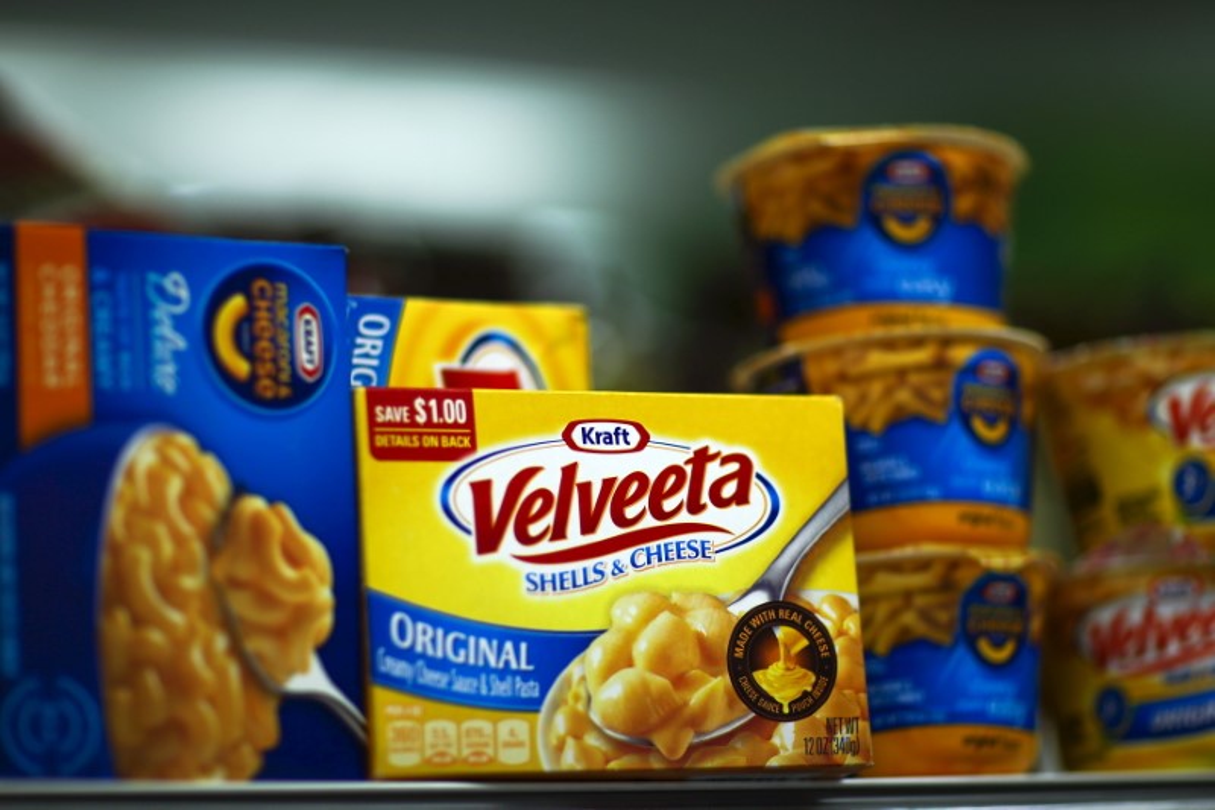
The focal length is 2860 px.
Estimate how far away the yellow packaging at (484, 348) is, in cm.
107.4
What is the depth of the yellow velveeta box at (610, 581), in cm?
100.2
